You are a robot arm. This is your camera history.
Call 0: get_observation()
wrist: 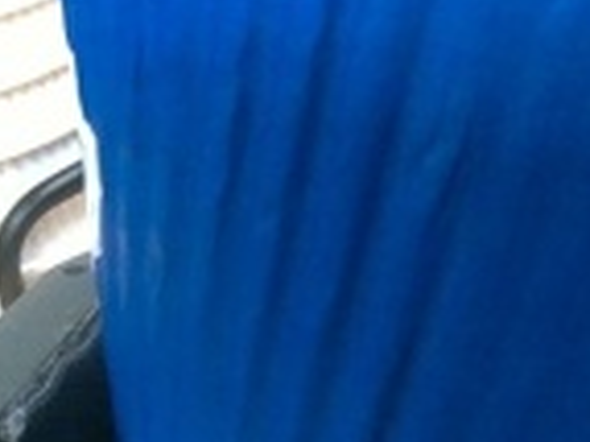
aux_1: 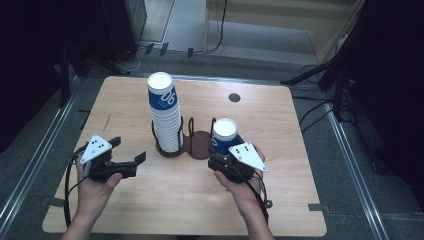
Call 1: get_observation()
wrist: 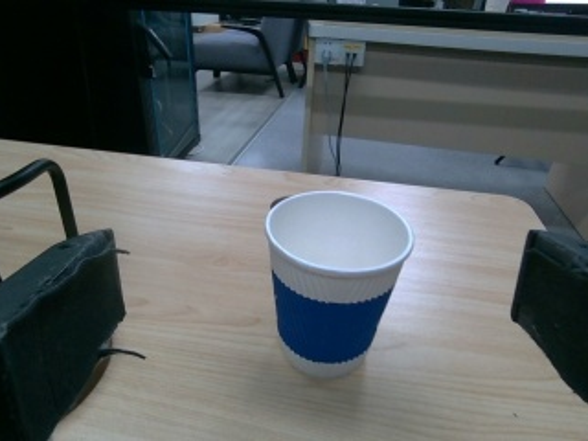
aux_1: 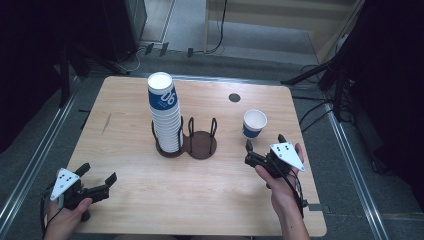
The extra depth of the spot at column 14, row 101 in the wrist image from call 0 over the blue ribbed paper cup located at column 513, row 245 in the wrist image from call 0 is 154 millimetres.
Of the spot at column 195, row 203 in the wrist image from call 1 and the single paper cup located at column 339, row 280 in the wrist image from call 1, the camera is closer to the single paper cup located at column 339, row 280 in the wrist image from call 1.
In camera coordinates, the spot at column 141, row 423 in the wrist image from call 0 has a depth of 68 millimetres.
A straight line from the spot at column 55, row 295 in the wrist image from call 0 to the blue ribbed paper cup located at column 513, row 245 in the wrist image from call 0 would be 53 millimetres long.
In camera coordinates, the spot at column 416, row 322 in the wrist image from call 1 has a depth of 283 millimetres.
